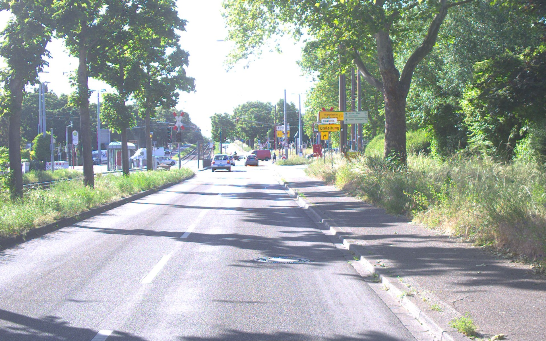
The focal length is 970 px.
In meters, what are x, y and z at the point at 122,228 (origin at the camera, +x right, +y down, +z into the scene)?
(-2.91, 1.20, 19.08)

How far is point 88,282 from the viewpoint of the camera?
1141cm

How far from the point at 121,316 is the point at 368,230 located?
9291mm

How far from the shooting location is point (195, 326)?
8.50 metres

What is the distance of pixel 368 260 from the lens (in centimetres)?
1353

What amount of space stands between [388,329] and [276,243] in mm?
7555

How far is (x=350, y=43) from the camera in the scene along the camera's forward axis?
27150 mm

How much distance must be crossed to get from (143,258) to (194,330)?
565 centimetres

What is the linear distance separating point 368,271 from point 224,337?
4.82 metres

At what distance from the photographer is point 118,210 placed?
25558mm

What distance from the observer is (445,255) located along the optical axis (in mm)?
13167

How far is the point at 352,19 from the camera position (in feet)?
91.0

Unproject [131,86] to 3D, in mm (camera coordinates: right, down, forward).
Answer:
(-6157, -3531, 42969)

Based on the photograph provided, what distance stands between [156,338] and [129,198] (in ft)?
72.8

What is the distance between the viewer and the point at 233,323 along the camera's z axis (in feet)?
28.3

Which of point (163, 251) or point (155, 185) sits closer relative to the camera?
point (163, 251)

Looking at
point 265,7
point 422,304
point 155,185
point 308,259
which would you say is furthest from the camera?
point 155,185

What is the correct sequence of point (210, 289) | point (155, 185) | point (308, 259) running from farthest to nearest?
1. point (155, 185)
2. point (308, 259)
3. point (210, 289)

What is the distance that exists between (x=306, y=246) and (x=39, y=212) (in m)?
5.47

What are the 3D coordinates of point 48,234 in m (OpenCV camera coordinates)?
(-4.13, 1.23, 18.06)

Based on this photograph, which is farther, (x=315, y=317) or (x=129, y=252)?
(x=129, y=252)

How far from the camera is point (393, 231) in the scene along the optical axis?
17257 millimetres

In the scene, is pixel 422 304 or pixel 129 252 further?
pixel 129 252
